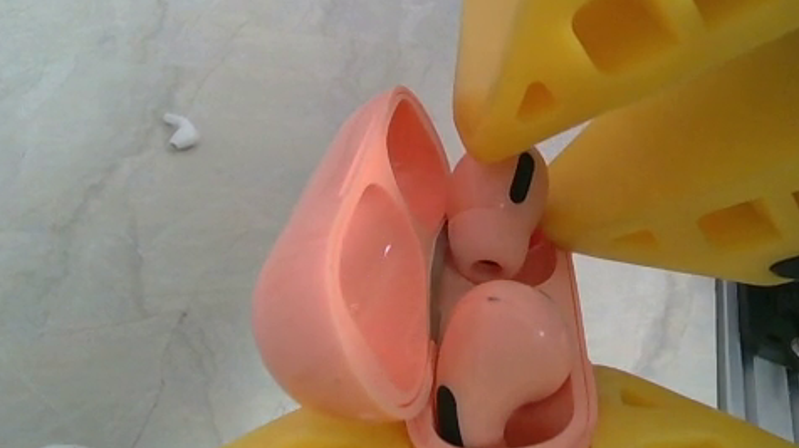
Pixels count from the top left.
Q: If the pink earbud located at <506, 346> were picked up and set down at the salmon-pink charging case located at <341, 296>, which way would it have moved across the image: left or right?
A: Left
Q: Is the pink earbud too wide to be grasped by fingers that can open only to 3.1 cm? (yes/no)
A: No
